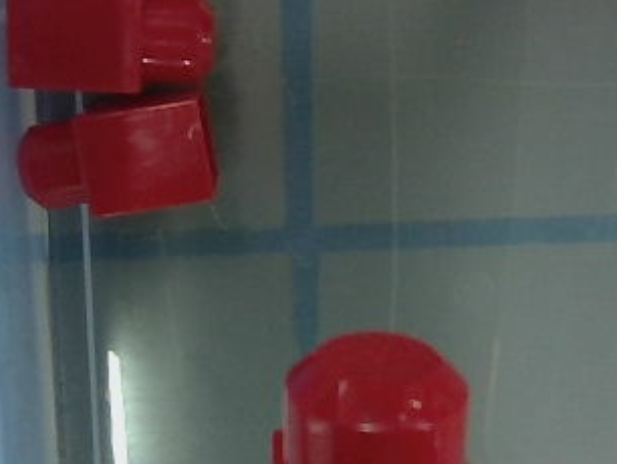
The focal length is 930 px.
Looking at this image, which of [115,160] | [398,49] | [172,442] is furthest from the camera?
[172,442]

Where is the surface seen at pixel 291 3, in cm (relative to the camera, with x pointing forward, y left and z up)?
(30.0, 0.6, 7.3)

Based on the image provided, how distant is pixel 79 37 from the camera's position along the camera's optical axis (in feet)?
0.854

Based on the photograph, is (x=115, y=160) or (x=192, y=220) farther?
(x=192, y=220)

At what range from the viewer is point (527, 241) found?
0.329 m

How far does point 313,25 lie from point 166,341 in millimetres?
119

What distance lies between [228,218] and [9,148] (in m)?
0.075

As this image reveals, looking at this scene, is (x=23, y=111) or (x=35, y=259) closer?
(x=23, y=111)

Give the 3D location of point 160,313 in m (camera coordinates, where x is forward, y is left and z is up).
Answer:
(0.323, 0.051, -0.028)

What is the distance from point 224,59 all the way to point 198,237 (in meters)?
0.060

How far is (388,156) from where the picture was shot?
1.037 ft

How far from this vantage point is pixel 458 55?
30.9 cm

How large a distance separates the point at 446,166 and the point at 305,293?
0.065 meters

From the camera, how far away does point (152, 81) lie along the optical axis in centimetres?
27.5

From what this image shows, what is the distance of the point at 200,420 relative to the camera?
1.100ft

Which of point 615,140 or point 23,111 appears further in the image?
point 615,140

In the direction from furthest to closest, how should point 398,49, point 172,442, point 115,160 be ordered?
point 172,442
point 398,49
point 115,160

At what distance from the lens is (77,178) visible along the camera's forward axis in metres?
0.274

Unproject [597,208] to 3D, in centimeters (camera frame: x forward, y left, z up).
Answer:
(32.8, -10.1, 0.8)

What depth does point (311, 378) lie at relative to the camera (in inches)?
5.42

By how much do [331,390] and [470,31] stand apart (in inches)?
7.93

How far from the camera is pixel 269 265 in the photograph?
1.058ft

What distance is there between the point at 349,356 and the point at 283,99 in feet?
0.592
